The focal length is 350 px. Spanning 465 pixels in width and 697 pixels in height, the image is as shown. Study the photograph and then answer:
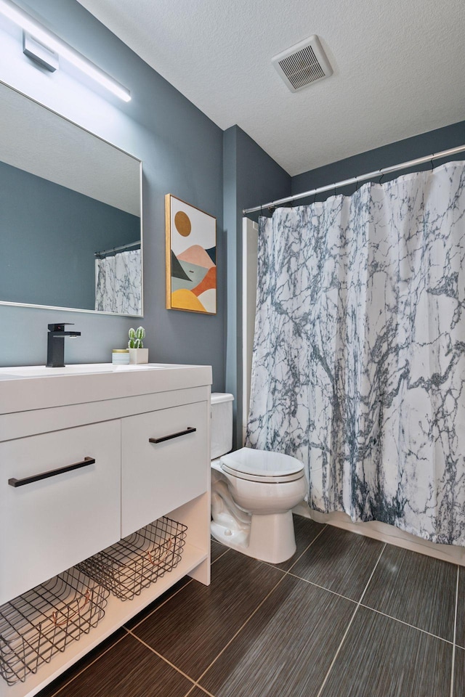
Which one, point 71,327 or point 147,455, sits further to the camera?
point 71,327

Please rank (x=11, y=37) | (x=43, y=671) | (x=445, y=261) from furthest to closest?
(x=445, y=261) → (x=11, y=37) → (x=43, y=671)

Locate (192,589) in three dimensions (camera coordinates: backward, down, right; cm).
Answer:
(-148, 102, -17)

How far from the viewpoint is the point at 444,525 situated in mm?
1673

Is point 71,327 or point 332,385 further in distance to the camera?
point 332,385

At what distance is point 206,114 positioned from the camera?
2207 mm

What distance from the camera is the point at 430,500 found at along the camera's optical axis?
1.68 metres

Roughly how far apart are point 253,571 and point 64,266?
1581 mm

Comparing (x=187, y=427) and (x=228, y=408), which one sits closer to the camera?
(x=187, y=427)

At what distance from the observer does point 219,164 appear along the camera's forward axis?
2.34 m

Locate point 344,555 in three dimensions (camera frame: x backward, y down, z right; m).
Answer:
(-1.75, 1.03, 0.55)

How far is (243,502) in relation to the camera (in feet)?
5.55

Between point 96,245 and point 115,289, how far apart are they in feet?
0.68

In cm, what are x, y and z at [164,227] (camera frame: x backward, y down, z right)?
(-192, -66, -37)

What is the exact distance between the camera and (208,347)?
7.39 feet

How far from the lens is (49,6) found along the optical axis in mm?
1387

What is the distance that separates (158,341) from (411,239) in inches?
56.4

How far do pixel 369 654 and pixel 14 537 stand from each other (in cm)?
118

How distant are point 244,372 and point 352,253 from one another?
101cm

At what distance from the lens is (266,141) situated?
8.18ft

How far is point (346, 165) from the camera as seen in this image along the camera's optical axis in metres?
2.75

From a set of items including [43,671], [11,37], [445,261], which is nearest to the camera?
[43,671]

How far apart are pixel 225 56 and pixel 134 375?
1728 millimetres
